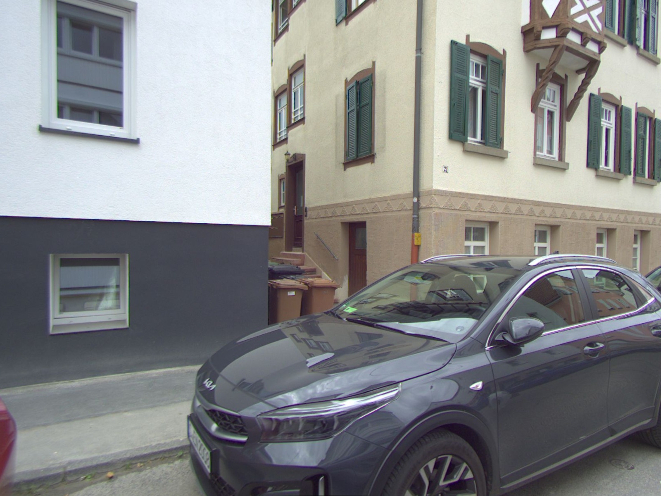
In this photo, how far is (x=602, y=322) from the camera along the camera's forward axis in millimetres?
2794

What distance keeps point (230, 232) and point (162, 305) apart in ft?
3.73

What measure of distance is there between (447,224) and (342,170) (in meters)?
3.07

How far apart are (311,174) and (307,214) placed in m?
1.00

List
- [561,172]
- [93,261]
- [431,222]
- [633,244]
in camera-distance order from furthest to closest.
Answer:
[633,244], [561,172], [431,222], [93,261]

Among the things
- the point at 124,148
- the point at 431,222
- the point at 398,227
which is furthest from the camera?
the point at 398,227

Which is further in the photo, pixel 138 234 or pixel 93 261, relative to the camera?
pixel 93 261

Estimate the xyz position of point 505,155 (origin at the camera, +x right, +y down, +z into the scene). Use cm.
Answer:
(341, -174, 797)

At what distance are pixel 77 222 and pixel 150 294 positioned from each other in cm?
101

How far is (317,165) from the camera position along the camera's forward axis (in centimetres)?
1032

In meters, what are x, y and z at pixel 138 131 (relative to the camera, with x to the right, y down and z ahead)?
(-2.08, -1.21, 4.41)

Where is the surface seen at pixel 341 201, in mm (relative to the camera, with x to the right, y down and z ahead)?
(256, -1011, 9300)

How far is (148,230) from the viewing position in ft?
14.8

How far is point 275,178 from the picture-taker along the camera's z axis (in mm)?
12719

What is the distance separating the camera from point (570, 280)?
2.95m

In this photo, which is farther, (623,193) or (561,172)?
(623,193)

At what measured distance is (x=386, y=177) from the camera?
26.1 ft

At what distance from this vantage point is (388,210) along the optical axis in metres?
7.92

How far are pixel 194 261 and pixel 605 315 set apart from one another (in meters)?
4.07

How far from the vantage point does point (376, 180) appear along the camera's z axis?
822 centimetres

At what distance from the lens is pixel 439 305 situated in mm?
3934

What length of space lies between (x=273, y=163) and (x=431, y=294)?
9.62 m

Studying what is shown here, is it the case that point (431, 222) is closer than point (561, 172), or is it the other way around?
point (431, 222)
